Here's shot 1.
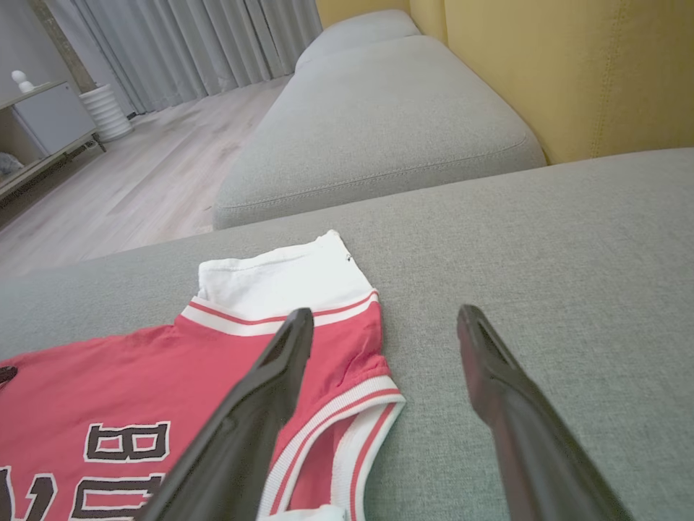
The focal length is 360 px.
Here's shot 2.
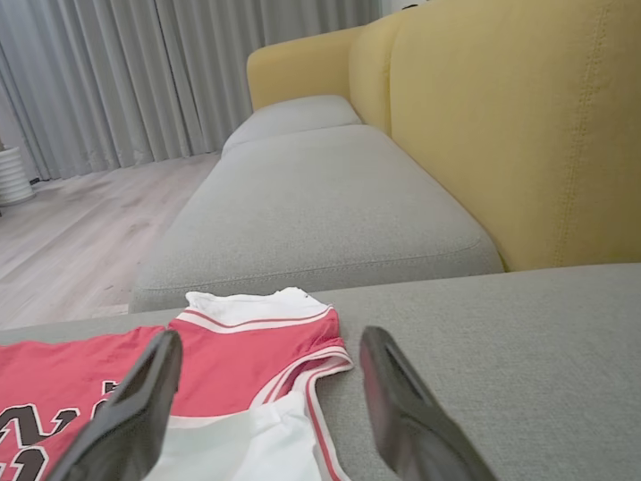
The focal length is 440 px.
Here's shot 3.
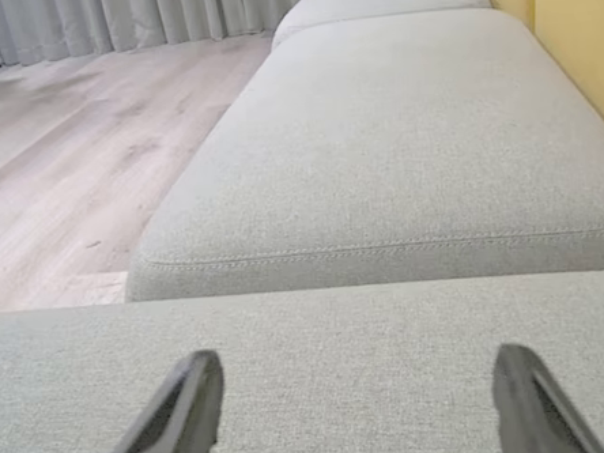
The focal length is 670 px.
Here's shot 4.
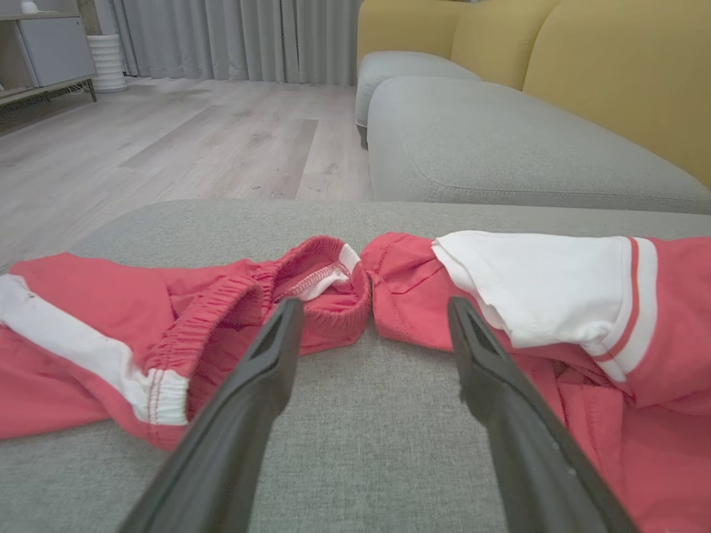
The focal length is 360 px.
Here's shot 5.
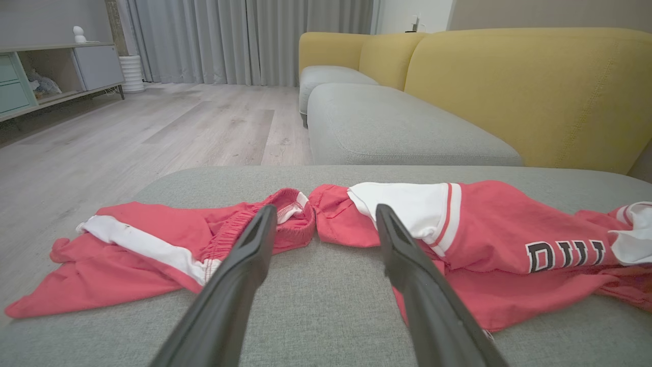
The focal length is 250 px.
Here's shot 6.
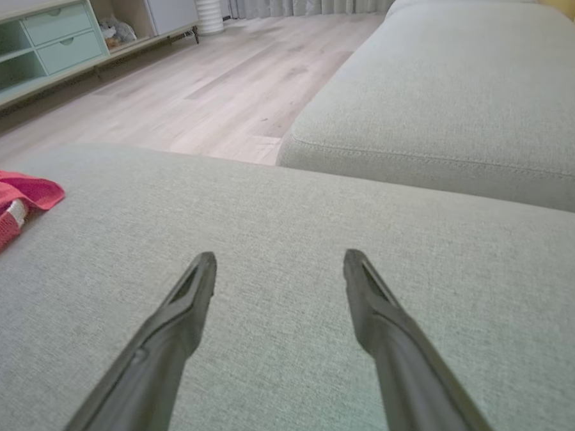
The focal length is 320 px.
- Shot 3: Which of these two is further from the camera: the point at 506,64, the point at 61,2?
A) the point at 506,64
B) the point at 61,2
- B
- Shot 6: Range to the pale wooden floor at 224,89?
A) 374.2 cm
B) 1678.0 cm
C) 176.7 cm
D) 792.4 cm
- C
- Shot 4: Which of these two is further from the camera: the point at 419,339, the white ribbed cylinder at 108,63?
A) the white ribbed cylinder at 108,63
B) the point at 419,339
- A
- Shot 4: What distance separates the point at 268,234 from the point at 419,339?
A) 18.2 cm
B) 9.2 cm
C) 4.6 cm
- A
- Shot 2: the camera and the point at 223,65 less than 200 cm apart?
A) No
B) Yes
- A
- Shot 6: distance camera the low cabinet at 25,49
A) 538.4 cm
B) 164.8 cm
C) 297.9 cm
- B
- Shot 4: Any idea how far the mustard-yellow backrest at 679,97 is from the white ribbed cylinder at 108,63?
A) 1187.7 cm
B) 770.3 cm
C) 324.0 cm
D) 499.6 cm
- C
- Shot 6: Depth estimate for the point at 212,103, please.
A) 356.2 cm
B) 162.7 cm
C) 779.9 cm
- B
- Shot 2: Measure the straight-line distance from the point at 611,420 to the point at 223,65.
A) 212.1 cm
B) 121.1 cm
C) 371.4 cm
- C
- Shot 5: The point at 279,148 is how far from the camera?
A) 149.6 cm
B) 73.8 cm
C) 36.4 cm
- A
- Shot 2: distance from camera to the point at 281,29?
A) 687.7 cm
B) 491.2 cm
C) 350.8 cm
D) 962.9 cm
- C
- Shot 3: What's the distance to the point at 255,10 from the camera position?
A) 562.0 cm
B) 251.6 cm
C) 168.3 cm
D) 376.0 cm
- D
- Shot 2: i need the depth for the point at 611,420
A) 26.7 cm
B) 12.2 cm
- A
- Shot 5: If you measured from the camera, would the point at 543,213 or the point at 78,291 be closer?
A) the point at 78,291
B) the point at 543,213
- A
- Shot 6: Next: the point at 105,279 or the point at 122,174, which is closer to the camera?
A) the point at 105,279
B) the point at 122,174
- A
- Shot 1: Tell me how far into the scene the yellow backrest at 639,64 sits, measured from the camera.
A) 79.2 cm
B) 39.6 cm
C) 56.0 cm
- B
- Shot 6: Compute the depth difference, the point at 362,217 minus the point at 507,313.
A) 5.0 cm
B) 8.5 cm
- B
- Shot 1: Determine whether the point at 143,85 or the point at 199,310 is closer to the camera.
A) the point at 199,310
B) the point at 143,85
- A
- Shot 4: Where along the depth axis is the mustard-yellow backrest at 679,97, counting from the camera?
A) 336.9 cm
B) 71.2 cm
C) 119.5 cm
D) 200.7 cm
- B
